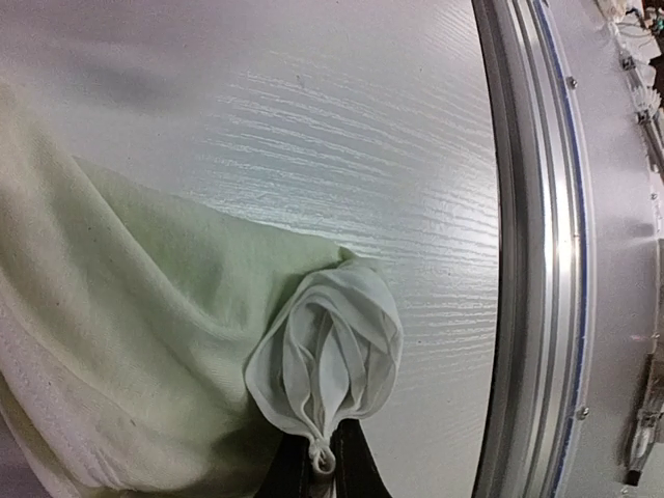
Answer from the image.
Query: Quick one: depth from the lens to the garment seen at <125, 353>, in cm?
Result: Somewhere near 7.4 centimeters.
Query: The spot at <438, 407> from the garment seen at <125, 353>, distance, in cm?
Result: About 11.9 centimeters apart.
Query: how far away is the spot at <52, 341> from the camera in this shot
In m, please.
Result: Maybe 0.068 meters.
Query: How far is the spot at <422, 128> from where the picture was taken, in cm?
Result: 13.6 centimeters.
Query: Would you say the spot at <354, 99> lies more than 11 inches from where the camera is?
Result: no
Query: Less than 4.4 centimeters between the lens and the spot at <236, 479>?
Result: no
